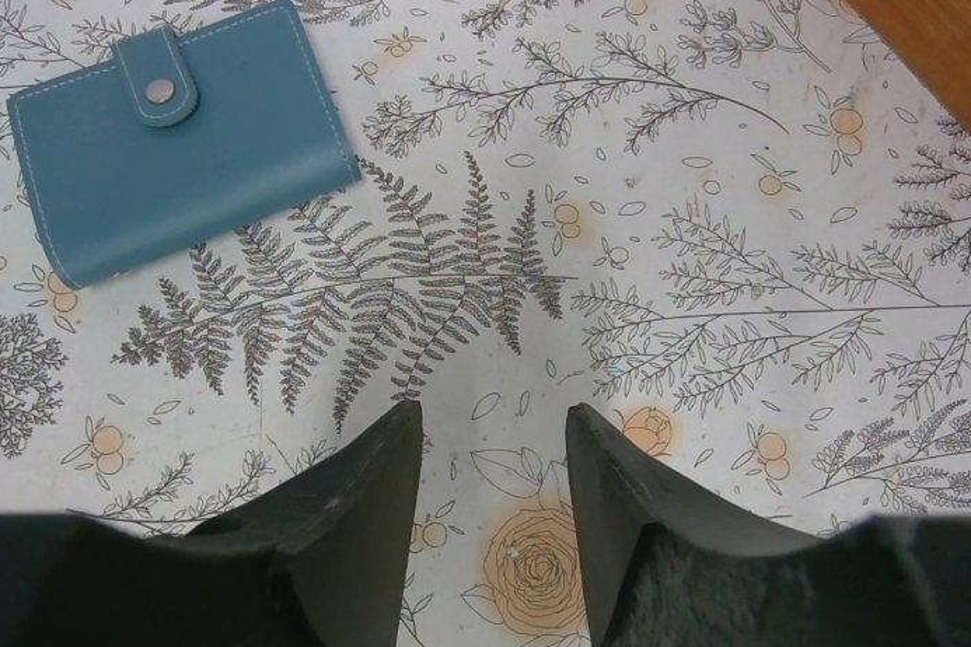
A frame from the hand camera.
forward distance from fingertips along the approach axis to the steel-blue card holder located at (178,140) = 4 inches.
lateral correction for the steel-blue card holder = Left.
